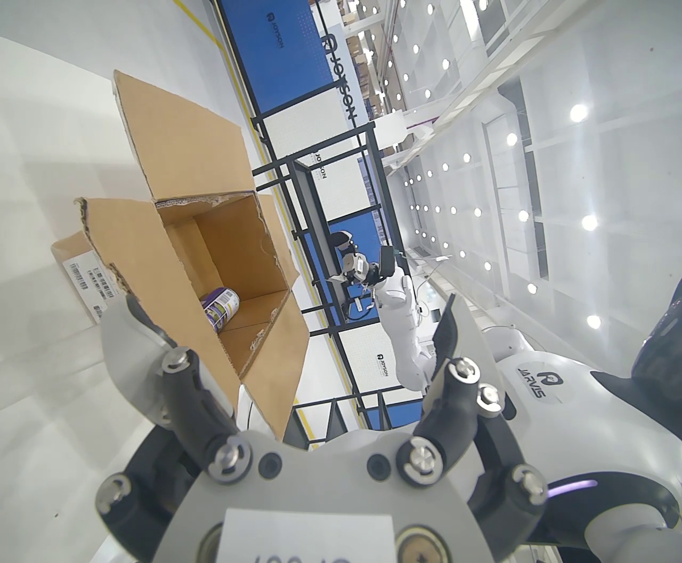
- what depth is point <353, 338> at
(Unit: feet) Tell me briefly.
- Point <353, 338> is at a depth of 11.6 feet.
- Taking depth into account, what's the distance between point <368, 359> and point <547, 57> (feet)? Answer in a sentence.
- Point <547, 57> lies at a distance from point <368, 359> of about 16.4 feet.
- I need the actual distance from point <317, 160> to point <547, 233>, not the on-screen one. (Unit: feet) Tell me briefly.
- The straight-line distance between point <317, 160> and point <547, 233> is 13.4 feet.
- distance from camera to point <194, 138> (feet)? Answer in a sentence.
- The distance between the camera and point <194, 138> comes out to 1.1 feet.
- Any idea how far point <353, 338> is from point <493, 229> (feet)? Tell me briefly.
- From point <353, 338> to point <493, 229> it is 11.8 feet.
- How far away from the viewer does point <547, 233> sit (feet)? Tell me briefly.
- Point <547, 233> appears at a camera distance of 13.7 feet.
